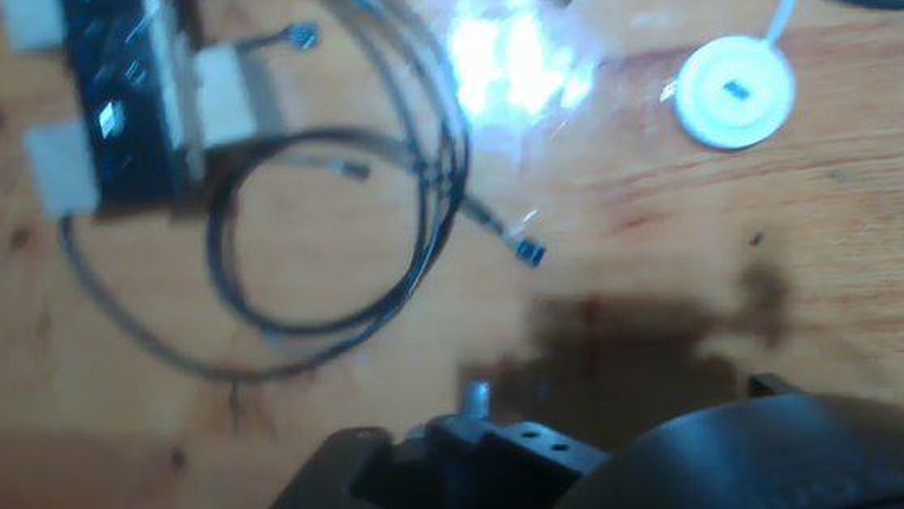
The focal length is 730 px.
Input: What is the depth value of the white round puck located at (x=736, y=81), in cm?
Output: It's 39.2 centimeters away.
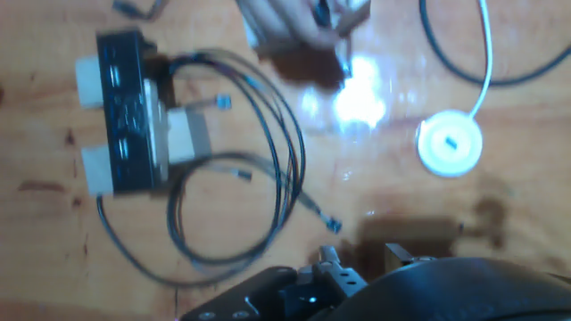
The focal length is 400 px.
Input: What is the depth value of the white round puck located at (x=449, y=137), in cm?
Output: It's 39.5 centimeters away.
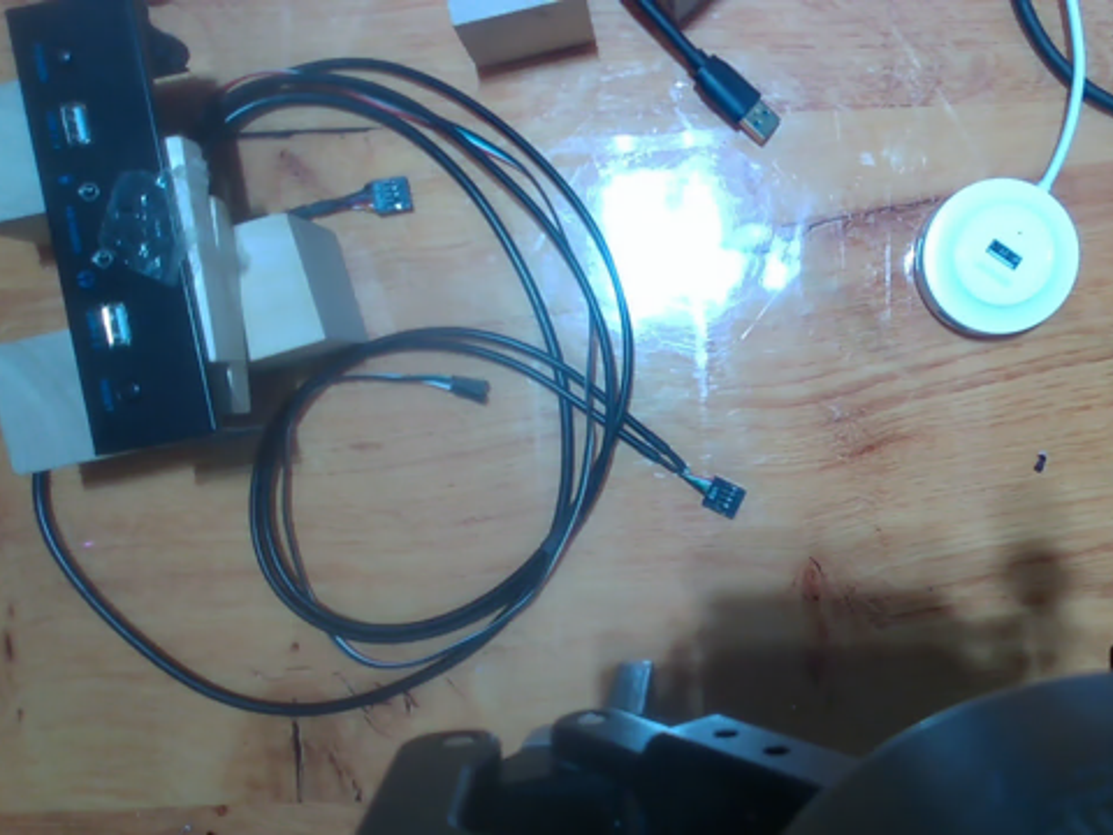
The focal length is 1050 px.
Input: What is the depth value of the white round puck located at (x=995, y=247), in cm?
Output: It's 40.2 centimeters away.
